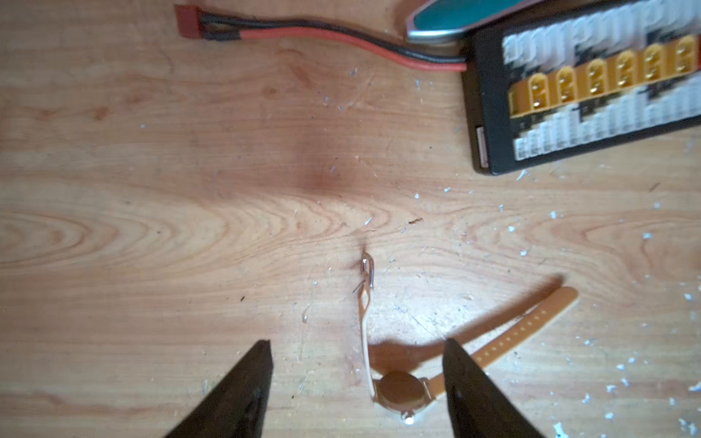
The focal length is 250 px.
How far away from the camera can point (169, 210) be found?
0.151 metres

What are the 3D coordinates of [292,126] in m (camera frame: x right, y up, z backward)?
(-0.036, 0.046, -0.143)

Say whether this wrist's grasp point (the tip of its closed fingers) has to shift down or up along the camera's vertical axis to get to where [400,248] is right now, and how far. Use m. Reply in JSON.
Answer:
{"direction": "up", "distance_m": 0.029}

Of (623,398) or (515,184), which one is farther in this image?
(623,398)

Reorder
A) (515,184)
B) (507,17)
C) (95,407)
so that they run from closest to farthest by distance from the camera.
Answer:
(507,17) → (515,184) → (95,407)

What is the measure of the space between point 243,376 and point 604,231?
21.0 cm

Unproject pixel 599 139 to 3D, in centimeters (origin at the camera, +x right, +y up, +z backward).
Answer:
(12.8, 3.5, -12.8)

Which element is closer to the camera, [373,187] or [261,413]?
[261,413]

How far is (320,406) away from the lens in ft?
0.575

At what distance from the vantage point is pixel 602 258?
6.20 inches

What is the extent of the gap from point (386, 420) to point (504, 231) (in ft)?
0.492

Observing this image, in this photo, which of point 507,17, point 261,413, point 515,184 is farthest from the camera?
point 515,184

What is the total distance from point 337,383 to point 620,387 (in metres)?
0.201

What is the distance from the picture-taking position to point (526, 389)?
17.4 centimetres

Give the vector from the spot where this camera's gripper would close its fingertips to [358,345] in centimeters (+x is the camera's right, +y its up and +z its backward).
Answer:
(0.3, -3.5, -7.2)

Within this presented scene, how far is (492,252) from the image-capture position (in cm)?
15.6

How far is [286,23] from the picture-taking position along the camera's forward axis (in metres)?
0.131

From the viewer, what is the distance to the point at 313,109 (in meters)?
0.141

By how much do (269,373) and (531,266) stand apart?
16.2 centimetres

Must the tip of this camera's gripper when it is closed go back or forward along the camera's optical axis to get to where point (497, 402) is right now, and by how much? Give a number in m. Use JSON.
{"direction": "back", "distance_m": 0.031}

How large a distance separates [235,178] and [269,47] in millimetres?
72

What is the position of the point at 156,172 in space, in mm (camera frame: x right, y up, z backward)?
(-119, 22, -146)

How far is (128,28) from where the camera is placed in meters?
0.133

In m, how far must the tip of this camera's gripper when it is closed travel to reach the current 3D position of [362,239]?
0.069

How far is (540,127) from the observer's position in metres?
0.127

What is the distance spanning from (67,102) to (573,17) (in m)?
0.272

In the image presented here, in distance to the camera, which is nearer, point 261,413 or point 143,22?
point 261,413
